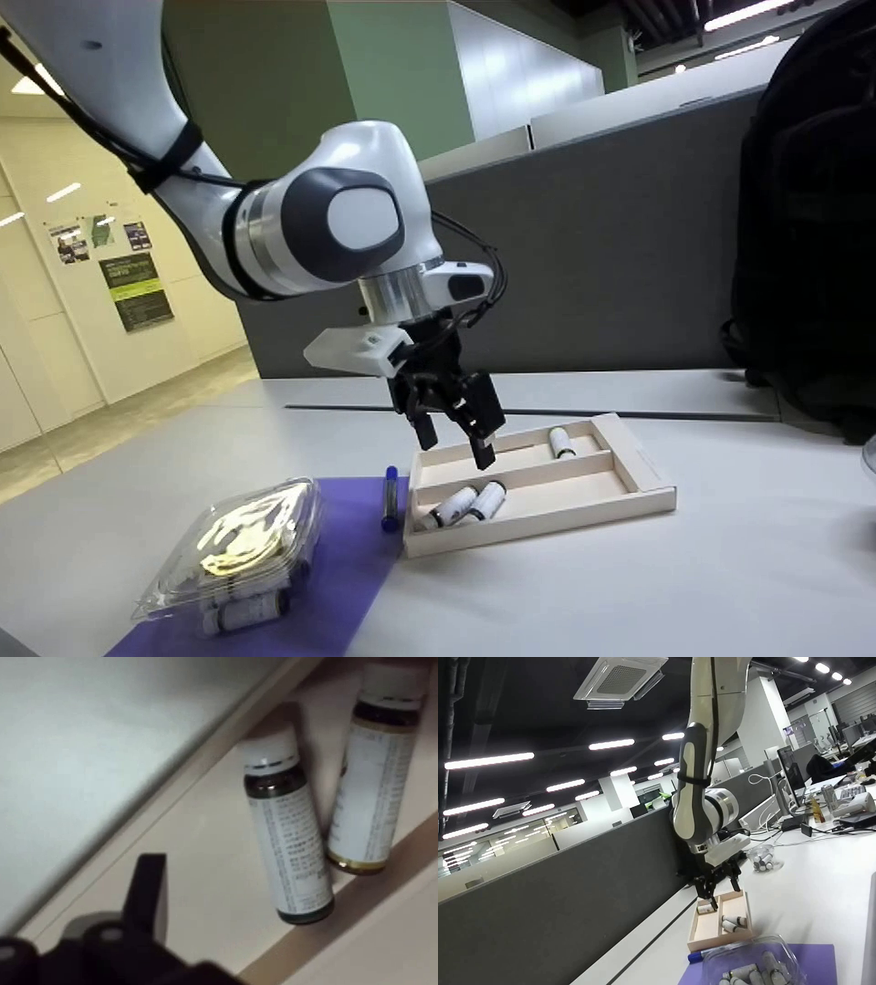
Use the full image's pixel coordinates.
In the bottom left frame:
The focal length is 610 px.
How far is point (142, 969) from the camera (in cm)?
10.5
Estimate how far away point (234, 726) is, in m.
0.222
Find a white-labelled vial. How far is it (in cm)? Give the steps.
Location: (295, 850)
Endpoints: (264, 738), (310, 923)
Apparent size = sqrt((310 - 264)**2 + (923 - 738)**2) = 191 px
Physical size ~ 7.3 cm
Depth = focal length * physical size / apparent size = 610 * 7.3 / 191 = 23.3 cm
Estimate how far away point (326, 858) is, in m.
0.236
